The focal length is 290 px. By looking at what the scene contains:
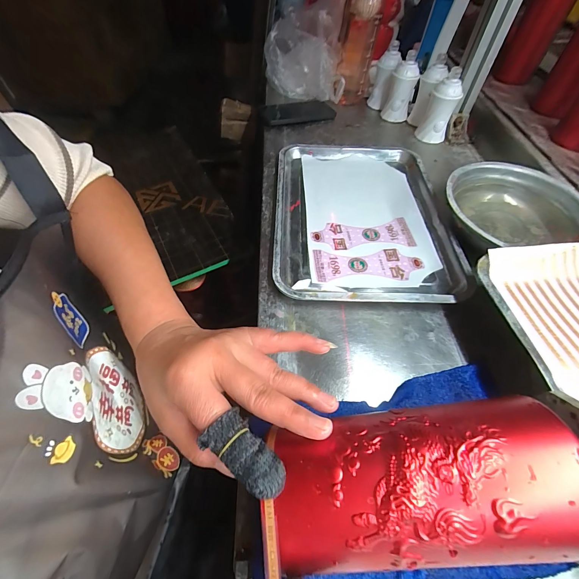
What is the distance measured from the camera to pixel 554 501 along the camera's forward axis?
0.141 metres

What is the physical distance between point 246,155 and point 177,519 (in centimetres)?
172.7

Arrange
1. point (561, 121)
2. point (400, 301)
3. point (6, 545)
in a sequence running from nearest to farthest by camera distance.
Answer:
point (6, 545)
point (400, 301)
point (561, 121)

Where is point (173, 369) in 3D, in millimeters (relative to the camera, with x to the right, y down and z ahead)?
(-73, 50, 182)

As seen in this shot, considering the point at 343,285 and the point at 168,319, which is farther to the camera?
the point at 343,285

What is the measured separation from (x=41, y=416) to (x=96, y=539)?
0.276 ft

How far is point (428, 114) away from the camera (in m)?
0.584

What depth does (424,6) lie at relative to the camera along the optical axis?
0.853m

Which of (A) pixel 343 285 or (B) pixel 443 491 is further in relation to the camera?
(A) pixel 343 285

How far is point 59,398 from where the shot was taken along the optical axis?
0.175 m

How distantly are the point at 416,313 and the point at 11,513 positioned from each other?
1.242ft

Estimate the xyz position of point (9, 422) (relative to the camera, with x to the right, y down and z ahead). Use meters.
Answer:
(-0.143, 0.068, 0.147)

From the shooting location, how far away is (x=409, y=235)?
43.7 centimetres

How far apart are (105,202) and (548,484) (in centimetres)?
39.2

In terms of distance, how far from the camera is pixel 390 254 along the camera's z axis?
41.4 cm

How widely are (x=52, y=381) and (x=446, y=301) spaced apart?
376 millimetres

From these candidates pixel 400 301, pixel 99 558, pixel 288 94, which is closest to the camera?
pixel 99 558

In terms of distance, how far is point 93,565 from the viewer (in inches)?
6.74

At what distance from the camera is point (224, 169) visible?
158.5 cm

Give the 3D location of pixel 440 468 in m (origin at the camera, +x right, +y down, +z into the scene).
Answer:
(0.080, 0.095, 0.153)

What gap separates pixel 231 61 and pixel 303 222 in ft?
4.051

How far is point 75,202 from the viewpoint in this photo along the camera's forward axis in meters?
0.269
